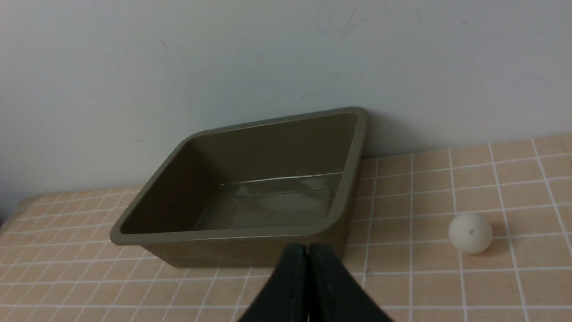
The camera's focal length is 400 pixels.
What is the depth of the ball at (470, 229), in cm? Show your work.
True size ≈ 3.8 cm
Opposite edges: (470, 213), (470, 253)
Size in the image = 253 − 213 = 40 px
Depth = focal length × true size ÷ size in the image = 400 × 3.8 ÷ 40 = 38.0 cm
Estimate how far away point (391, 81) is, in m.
0.510
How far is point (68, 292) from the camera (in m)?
0.582
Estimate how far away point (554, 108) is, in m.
0.475
